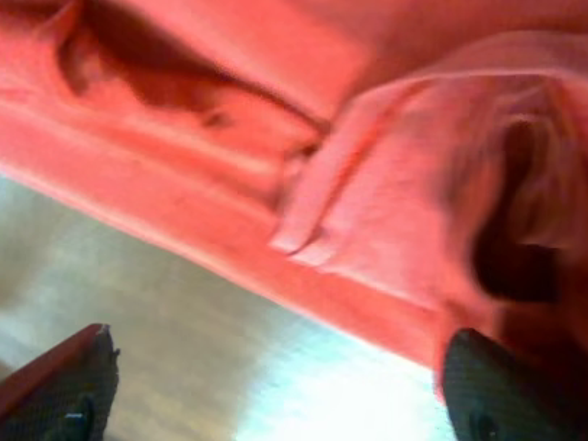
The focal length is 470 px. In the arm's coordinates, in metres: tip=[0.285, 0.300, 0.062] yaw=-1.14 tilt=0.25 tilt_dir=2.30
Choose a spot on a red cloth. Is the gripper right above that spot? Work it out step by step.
Red cloth: at (273, 86)
Going straight down, the gripper lands at: (321, 218)
Error right in the picture: about -0.016 m
Error up in the picture: about 0.038 m
Picture right, in the arm's axes = (cos(yaw), sin(yaw)) = (cos(-1.14), sin(-1.14)) = (0.418, -0.909)
Picture up, in the arm's axes = (-sin(yaw), cos(yaw)) = (0.909, 0.418)
Move = error right * picture right + error up * picture up = -0.016 * (0.418, -0.909) + 0.038 * (0.909, 0.418) = (0.028, 0.030) m
Goal = tip + move = (0.285, 0.300) + (0.028, 0.030) = (0.313, 0.330) m
Distance to move = sqrt(0.028^2 + 0.030^2) = 0.041 m
Lined up (within 0.02 m)? 0.041 >= 0.02, so no
